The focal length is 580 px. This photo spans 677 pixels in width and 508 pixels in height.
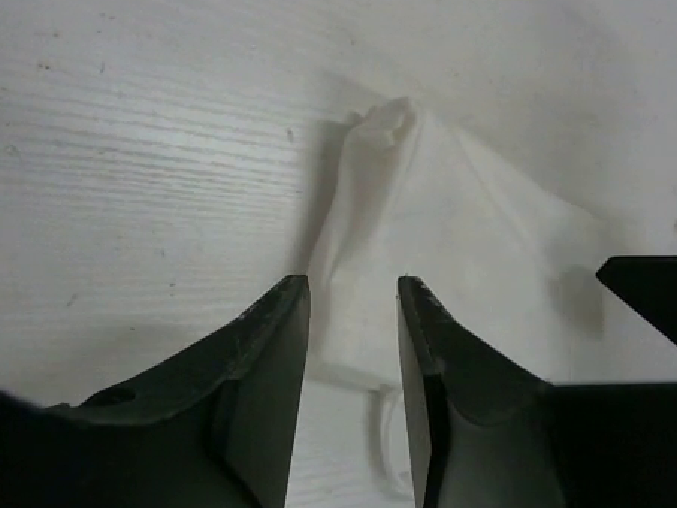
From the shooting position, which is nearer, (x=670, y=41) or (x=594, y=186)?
(x=594, y=186)

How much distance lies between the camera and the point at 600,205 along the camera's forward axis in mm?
331

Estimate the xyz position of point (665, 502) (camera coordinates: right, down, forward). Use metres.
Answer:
(0.017, 0.013, 0.030)

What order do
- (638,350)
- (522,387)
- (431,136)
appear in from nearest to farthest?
(522,387), (431,136), (638,350)

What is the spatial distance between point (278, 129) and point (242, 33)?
0.036m

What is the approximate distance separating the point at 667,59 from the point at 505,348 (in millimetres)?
256

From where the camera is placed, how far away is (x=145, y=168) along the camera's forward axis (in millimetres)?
186

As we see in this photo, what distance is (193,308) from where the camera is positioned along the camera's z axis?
19.4 centimetres

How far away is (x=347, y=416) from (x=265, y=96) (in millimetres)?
125

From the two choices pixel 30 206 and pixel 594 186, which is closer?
pixel 30 206

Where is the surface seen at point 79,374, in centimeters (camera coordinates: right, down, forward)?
(-7.5, 3.5, 17.5)

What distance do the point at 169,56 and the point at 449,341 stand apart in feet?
0.468

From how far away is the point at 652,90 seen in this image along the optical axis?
370 mm

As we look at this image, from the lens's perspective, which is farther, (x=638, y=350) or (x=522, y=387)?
(x=638, y=350)

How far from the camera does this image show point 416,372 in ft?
0.290

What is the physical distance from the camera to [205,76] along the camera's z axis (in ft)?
0.649

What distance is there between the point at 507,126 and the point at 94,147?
0.636 ft

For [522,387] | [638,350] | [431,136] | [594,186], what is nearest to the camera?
[522,387]

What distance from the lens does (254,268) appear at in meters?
0.207

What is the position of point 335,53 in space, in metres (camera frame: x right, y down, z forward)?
(-0.001, -0.080, 0.228)

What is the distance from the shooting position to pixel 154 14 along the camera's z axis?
18.8 centimetres

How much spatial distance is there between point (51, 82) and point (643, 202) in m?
0.337

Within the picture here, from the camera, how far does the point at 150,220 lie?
187mm
